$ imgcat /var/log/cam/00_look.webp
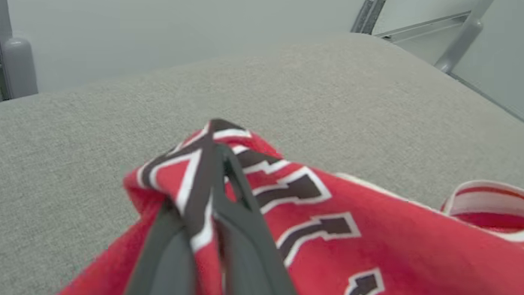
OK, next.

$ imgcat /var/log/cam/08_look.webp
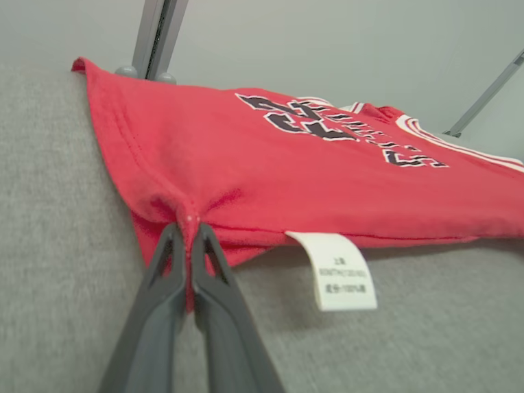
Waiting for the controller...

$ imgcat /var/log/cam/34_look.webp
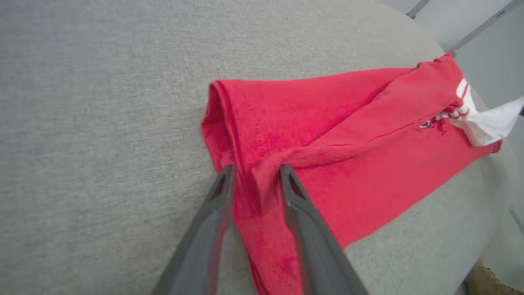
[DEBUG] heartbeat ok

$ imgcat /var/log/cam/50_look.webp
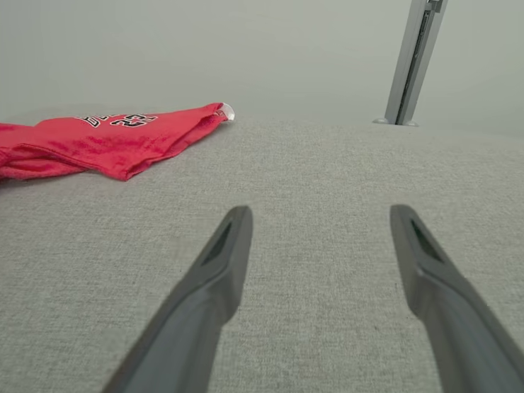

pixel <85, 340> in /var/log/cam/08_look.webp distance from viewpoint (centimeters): 9
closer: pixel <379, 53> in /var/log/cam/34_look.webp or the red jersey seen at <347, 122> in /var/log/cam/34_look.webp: red jersey seen at <347, 122> in /var/log/cam/34_look.webp
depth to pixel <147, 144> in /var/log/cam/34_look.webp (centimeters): 11
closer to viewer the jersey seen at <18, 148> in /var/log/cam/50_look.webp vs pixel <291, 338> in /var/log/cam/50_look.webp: pixel <291, 338> in /var/log/cam/50_look.webp
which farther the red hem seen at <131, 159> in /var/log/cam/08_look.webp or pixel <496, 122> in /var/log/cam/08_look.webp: pixel <496, 122> in /var/log/cam/08_look.webp
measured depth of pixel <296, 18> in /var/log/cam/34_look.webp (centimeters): 23
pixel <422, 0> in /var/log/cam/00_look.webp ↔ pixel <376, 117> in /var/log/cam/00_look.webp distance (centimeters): 113
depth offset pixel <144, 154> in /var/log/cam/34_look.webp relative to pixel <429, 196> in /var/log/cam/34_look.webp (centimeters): -9
